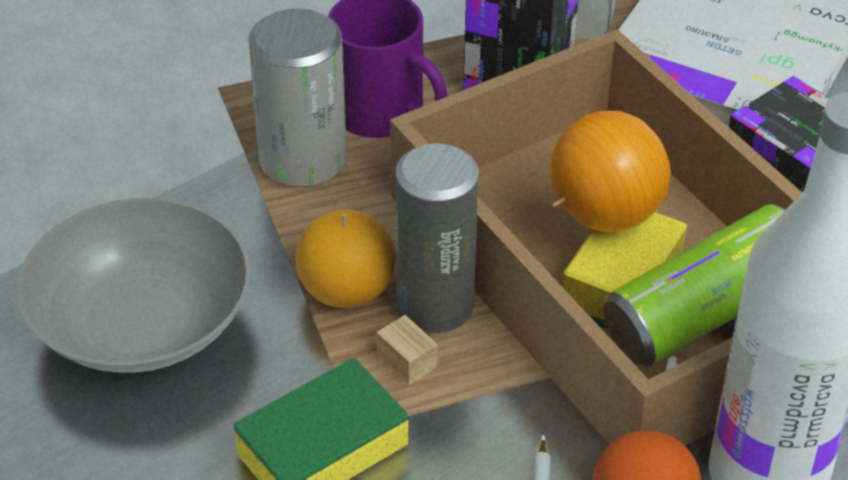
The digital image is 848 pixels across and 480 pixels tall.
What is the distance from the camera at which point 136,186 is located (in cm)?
231.9

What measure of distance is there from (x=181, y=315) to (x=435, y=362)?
181 millimetres

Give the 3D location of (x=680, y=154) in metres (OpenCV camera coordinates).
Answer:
(0.189, -0.063, 1.261)

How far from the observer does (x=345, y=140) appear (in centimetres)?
128.0

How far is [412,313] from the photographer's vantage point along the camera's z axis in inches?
45.64

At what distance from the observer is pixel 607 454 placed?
1033 mm

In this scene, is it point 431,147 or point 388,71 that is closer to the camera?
point 431,147

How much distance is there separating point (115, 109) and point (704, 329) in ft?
4.952

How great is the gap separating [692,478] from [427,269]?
0.224 m

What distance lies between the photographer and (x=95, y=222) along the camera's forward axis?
3.934 ft

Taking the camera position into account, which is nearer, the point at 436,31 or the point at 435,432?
the point at 435,432

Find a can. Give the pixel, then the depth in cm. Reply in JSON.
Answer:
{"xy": [685, 293], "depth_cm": 106.4}

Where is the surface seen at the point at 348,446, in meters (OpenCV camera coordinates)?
(-0.047, 0.128, 1.063)

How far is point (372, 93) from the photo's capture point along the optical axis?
4.210 feet

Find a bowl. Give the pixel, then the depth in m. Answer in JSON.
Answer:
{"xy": [133, 283], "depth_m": 1.200}

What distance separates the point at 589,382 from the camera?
1.095 meters

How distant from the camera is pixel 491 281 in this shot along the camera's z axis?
1169 millimetres

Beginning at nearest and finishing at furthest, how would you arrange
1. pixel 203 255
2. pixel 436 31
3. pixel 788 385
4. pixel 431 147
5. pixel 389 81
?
pixel 788 385, pixel 431 147, pixel 203 255, pixel 389 81, pixel 436 31

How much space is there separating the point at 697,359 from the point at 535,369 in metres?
0.133
